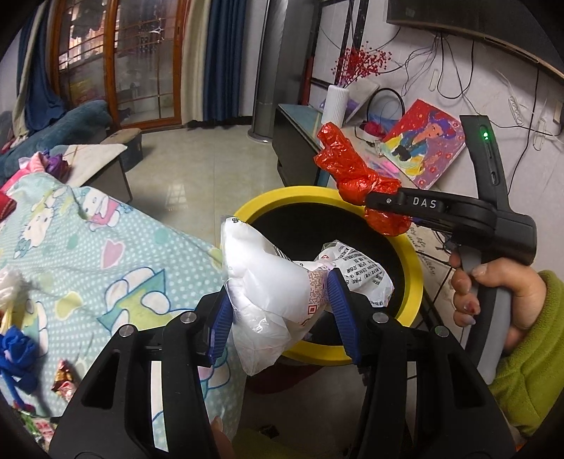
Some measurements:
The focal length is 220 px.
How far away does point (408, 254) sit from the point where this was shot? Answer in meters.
around 0.274 meters
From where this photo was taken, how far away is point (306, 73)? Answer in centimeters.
around 146.7 centimeters
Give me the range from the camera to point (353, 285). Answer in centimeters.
around 12.2 centimeters
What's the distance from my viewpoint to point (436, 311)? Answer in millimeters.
around 290 millimeters
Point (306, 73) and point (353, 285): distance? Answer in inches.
around 73.5 inches
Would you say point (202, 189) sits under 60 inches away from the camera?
yes
